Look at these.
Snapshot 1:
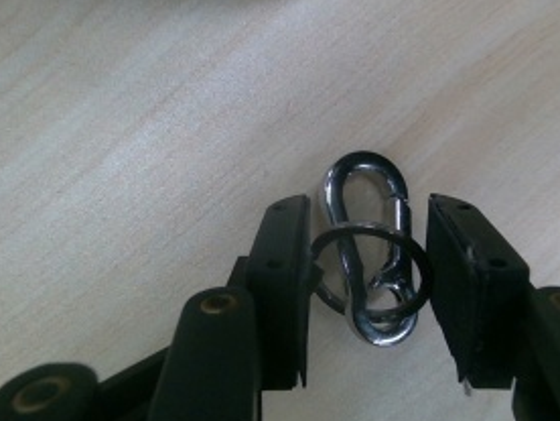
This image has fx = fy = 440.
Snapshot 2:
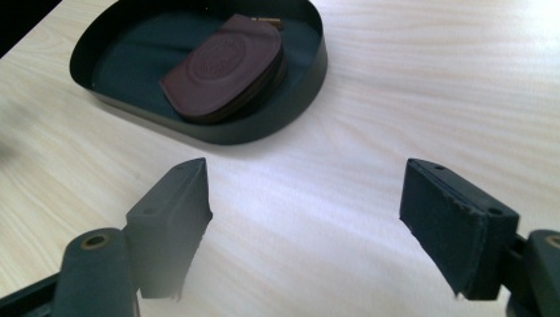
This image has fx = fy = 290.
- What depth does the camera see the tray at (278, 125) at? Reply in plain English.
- About 22.2 cm.
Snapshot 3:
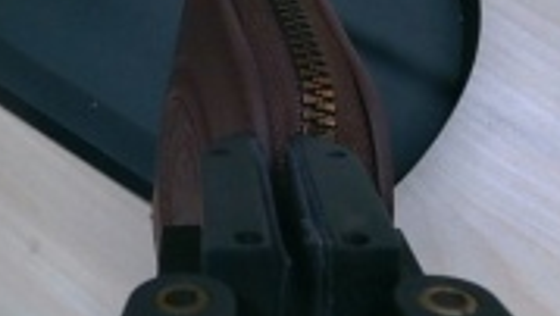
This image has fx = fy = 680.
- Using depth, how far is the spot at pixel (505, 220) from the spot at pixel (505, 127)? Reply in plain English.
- I'd say 3.5 cm.
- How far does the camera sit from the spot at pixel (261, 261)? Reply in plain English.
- 7.9 cm, roughly.
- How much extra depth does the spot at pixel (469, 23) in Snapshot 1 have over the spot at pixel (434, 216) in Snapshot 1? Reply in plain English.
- By about 2.4 cm.
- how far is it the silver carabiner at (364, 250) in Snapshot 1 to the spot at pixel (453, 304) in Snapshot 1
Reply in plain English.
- I'd say 2.4 cm.
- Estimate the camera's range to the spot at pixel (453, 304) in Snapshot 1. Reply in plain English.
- About 8.2 cm from the camera.
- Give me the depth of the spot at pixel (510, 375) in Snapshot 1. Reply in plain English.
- Looks like 7.4 cm.
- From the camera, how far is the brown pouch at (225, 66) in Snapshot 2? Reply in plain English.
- Depth: 23.7 cm.
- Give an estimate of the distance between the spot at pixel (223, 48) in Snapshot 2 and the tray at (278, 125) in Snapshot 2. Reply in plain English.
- It comes to 8.8 cm.
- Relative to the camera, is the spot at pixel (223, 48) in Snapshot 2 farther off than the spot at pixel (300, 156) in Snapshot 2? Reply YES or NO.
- YES.
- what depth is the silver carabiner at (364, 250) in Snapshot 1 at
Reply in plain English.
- Roughly 9.9 cm.
